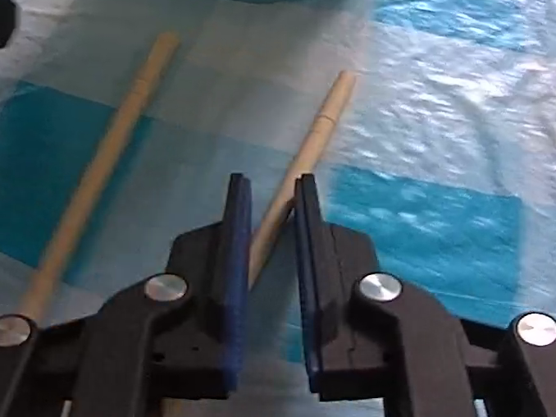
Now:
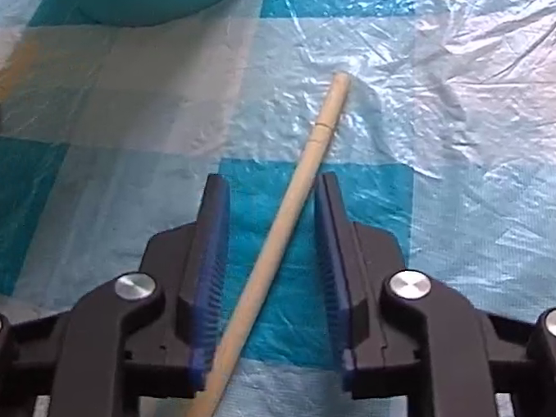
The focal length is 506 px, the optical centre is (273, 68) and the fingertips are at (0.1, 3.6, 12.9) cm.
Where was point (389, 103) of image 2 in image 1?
[504, 135]
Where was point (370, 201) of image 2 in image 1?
[487, 230]
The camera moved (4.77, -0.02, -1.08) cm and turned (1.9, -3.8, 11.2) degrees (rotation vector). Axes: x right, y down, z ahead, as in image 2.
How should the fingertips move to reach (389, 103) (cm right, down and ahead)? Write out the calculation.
Match in image 1: (504, 135)
Lens distortion: too large to triangulate
Estimated depth ≈ 14.5 cm
Right of the camera = (x − centre x) × depth ÷ focal length = (389 − 273) × 14.5 ÷ 506 = 3.3 cm
Down from the camera = (y − centre y) × depth ÷ focal length = (103 − 68) × 14.5 ÷ 506 = 1.0 cm
Offset = (right, down, depth) − fingertips = (3.3, 1.0, 14.5) − (0.1, 3.6, 12.9) = (3.2, -2.6, 1.6) cm
Would closing now pinch that exact spot? no
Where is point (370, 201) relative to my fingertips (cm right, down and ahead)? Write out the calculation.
Match in image 1: (487, 230)
Lens distortion: too large to triangulate
Estimated depth ≈ 12.7 cm
Right of the camera ≈ 2.5 cm
Down from the camera ≈ 3.5 cm
Offset = (right, down, depth) − fingertips = (2.5, 3.5, 12.7) − (0.1, 3.6, 12.9) = (2.4, -0.1, -0.2) cm
Would closing now pinch that exact spot? maybe
